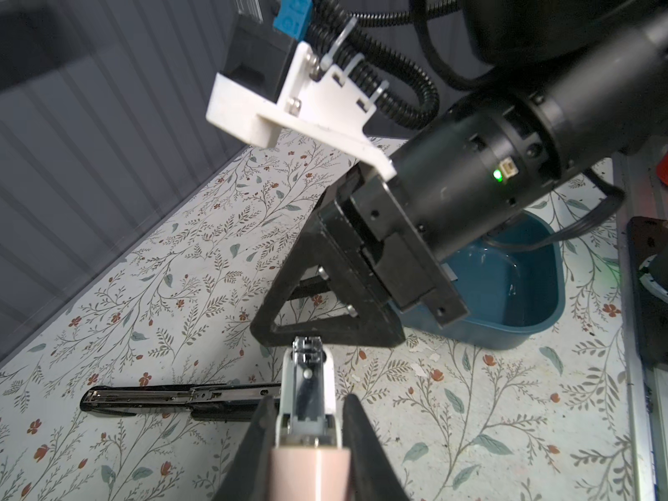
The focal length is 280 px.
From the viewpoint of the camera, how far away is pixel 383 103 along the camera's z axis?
12.4 centimetres

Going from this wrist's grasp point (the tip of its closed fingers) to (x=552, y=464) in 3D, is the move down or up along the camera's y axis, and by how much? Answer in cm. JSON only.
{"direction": "down", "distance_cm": 12.0}

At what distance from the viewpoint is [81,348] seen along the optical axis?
384 mm

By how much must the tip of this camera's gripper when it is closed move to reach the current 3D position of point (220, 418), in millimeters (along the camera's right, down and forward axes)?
(-116, 123, 206)

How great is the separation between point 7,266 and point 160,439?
14.64 inches

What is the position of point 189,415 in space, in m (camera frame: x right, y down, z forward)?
(-0.168, 0.179, 0.311)

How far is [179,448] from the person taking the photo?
0.953ft

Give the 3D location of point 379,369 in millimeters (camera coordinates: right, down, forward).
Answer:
(50, 125, 323)

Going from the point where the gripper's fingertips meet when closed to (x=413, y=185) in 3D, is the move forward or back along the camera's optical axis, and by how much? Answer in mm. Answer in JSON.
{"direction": "forward", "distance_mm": 37}

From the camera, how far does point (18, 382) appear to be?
359 mm

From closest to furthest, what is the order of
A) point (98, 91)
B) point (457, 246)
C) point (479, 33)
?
point (479, 33), point (457, 246), point (98, 91)

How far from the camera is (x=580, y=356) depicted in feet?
1.021

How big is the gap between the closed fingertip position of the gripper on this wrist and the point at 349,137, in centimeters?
10.3

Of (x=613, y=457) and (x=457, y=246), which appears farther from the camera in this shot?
(x=613, y=457)

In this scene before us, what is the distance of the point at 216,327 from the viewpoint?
381mm

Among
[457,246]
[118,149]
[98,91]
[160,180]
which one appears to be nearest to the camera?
[457,246]

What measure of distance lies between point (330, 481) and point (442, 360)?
11.58 inches

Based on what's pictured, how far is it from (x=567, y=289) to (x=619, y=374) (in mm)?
93

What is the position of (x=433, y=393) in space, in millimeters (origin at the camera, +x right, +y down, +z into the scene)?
(101, 138, 302)

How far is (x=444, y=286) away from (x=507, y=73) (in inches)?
3.45

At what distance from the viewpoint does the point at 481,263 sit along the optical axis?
0.394 m

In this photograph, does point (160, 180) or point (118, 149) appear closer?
point (118, 149)

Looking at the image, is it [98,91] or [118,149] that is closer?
[98,91]

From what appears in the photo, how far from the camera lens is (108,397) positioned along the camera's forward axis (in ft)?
1.001

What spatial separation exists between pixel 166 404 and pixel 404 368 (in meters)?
0.268

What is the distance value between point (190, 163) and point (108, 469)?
545 millimetres

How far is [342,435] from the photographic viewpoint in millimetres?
78
